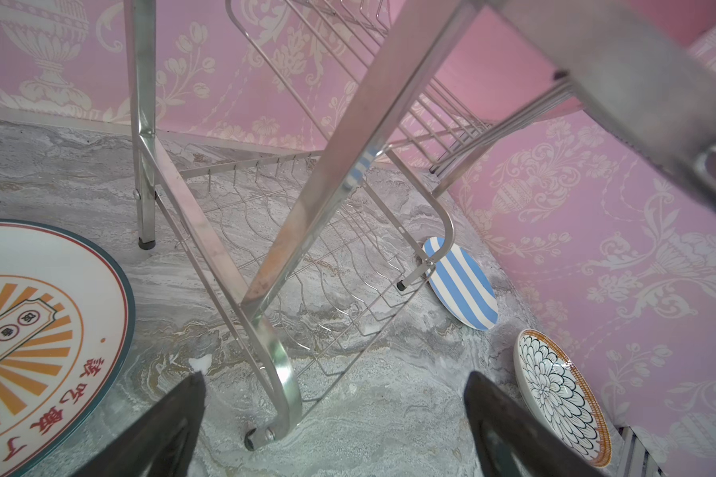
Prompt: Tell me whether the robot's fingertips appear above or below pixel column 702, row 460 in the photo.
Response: above

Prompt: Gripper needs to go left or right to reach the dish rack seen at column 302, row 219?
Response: left

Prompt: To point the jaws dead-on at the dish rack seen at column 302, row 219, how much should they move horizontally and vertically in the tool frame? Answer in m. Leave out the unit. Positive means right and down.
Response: (-0.013, -0.046)

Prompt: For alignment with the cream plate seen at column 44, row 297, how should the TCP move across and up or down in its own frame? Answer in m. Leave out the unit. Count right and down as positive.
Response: (-0.255, 0.064)

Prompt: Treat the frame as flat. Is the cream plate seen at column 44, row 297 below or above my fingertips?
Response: above

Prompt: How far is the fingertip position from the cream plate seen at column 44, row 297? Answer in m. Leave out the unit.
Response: 0.291

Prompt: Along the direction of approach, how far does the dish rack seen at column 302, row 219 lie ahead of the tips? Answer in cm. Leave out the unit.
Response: 3.3

